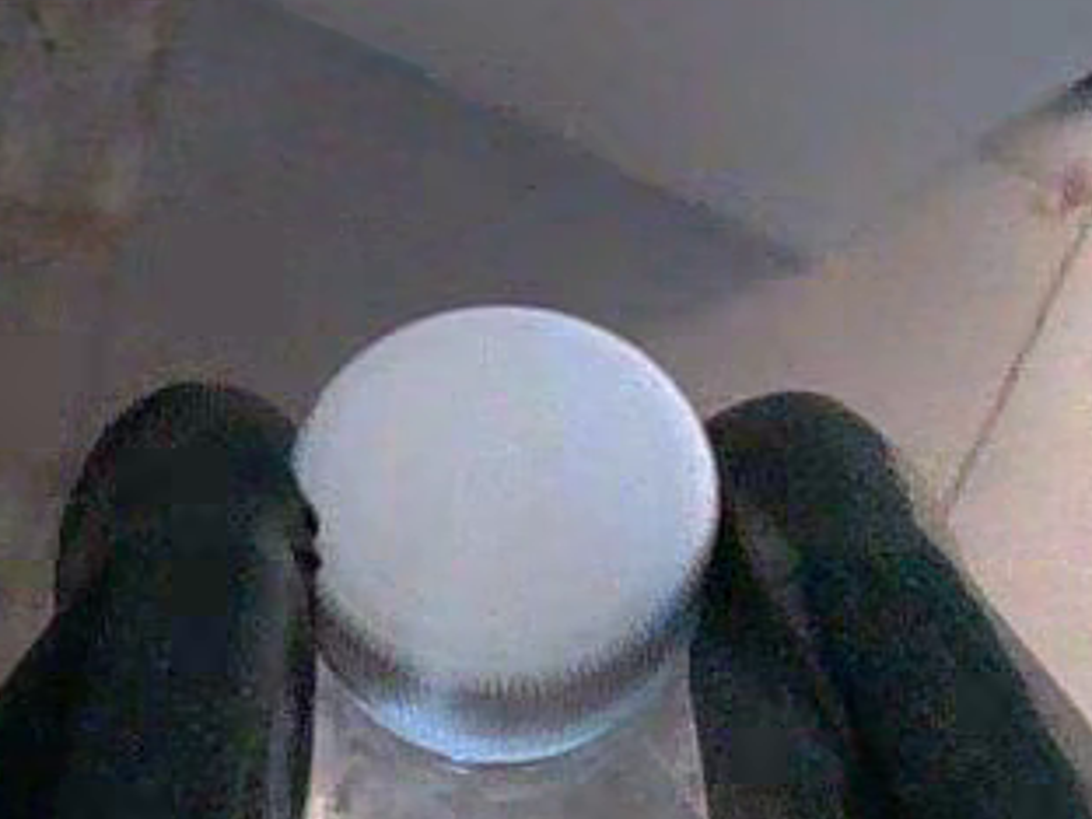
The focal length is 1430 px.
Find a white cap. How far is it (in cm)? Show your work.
Pixel: (509, 470)
Endpoints: (484, 311), (544, 755)
Apparent size = sqrt((544 - 484)^2 + (755 - 311)^2) = 448 px
True size: about 3.0 cm
Depth = focal length * true size / apparent size = 1430 * 3.0 / 448 = 9.6 cm
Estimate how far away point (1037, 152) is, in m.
0.646
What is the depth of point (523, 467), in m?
0.091
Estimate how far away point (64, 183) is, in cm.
66.8
